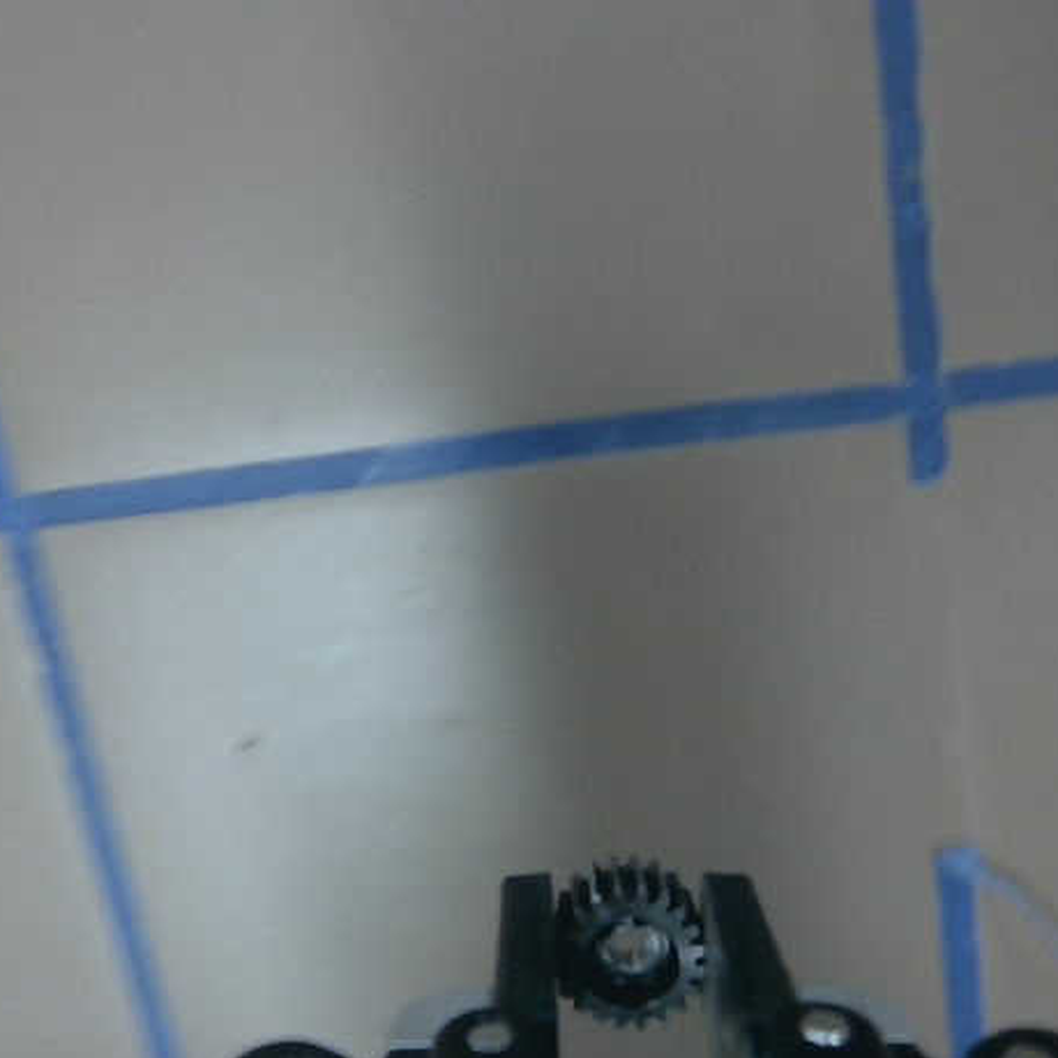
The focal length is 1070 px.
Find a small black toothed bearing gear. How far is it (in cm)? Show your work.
Position in the image: (632, 955)
Edges: (558, 942), (701, 942)
Apparent size = 701 - 558 = 143 px
Real size ≈ 1.9 cm
Depth = focal length * real size / apparent size = 1070 * 1.9 / 143 = 14.2 cm
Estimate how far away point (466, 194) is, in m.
0.261
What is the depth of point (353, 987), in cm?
32.0
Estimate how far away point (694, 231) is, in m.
0.258
